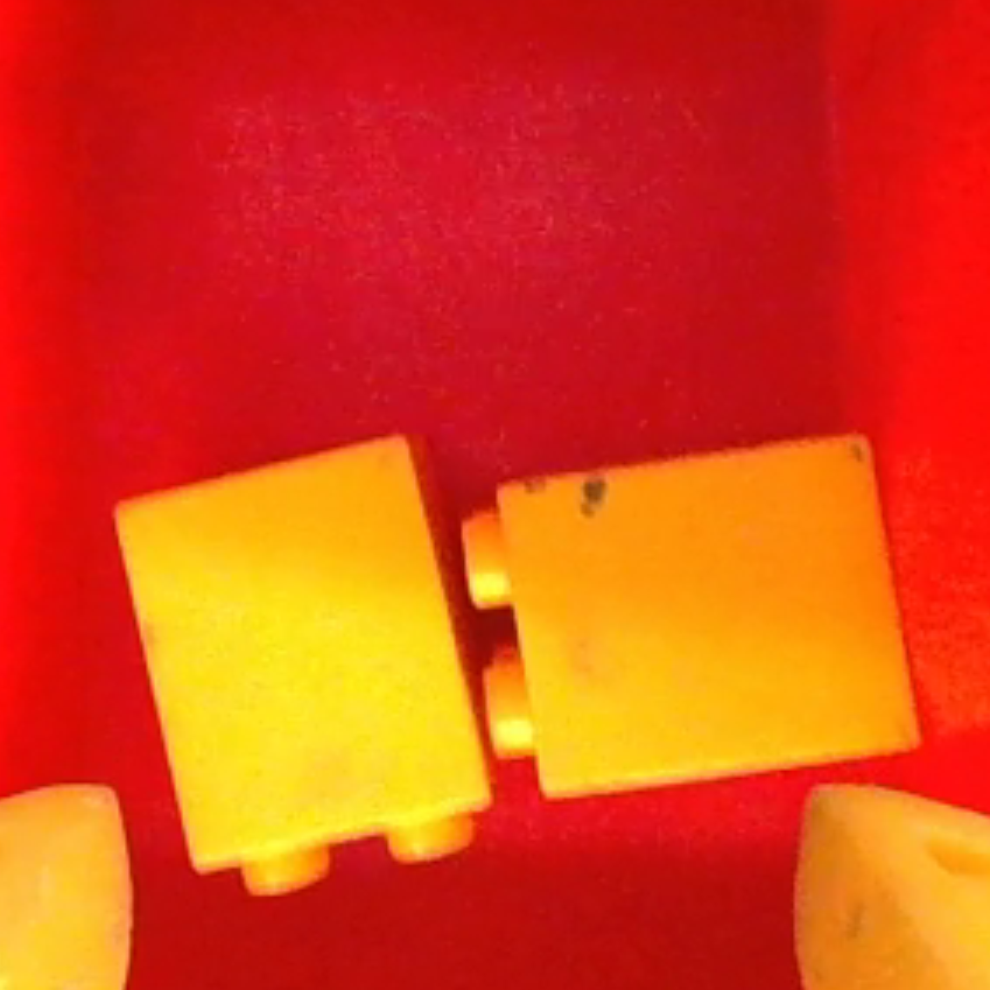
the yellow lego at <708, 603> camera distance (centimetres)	14
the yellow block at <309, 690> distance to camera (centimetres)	14
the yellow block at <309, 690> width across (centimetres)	3
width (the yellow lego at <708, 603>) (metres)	0.04
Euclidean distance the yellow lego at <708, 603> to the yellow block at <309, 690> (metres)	0.04
